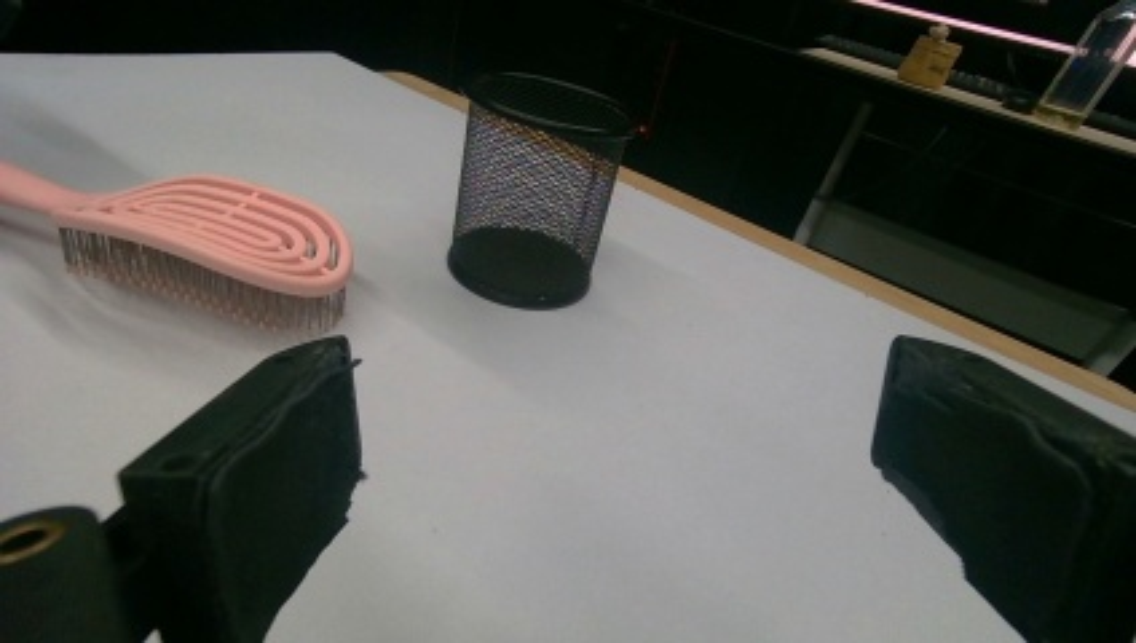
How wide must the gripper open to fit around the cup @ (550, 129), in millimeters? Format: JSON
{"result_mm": 75}
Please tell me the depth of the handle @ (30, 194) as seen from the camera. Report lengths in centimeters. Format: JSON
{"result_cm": 23.9}
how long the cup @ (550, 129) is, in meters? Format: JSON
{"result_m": 0.125}
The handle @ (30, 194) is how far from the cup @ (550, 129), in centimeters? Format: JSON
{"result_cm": 21.7}
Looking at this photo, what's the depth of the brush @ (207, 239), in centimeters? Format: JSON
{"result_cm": 23.2}
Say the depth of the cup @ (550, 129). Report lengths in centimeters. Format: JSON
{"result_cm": 25.3}
